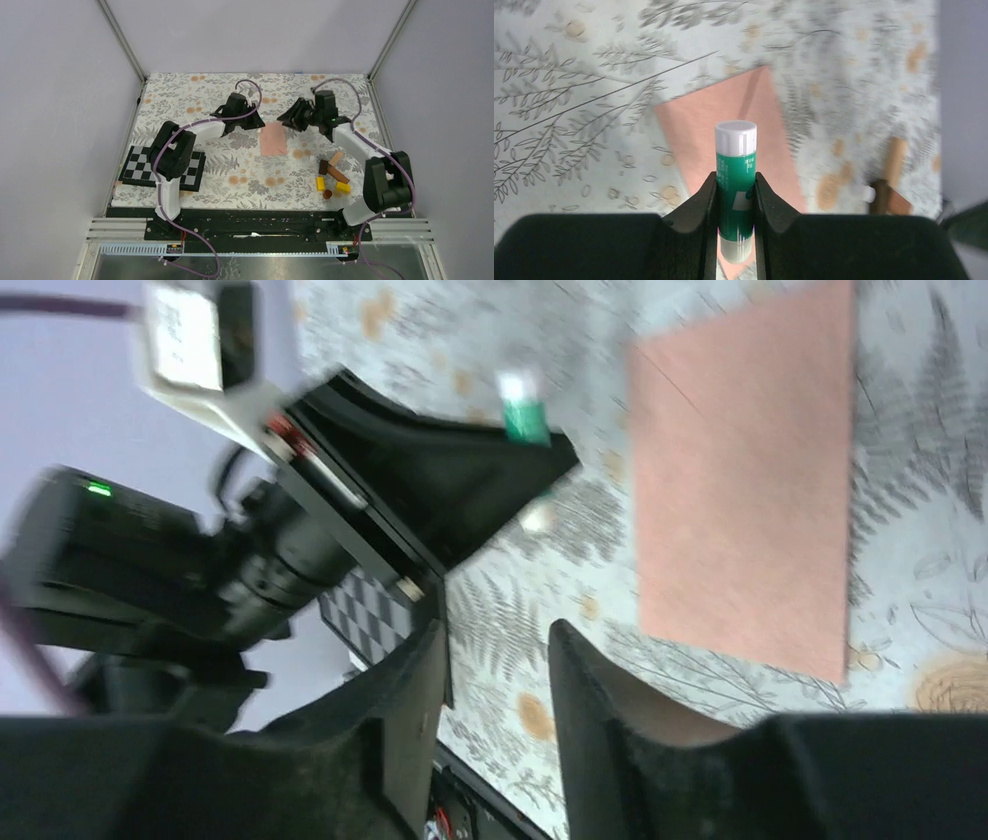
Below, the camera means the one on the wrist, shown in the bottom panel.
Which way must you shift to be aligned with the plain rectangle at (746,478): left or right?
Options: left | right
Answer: right
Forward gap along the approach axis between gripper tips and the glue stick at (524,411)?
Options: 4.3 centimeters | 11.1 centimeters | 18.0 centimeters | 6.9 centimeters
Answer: 11.1 centimeters
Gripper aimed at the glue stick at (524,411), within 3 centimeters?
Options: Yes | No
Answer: Yes
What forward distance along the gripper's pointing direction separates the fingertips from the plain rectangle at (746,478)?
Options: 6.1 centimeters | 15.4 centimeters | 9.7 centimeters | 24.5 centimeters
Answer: 9.7 centimeters
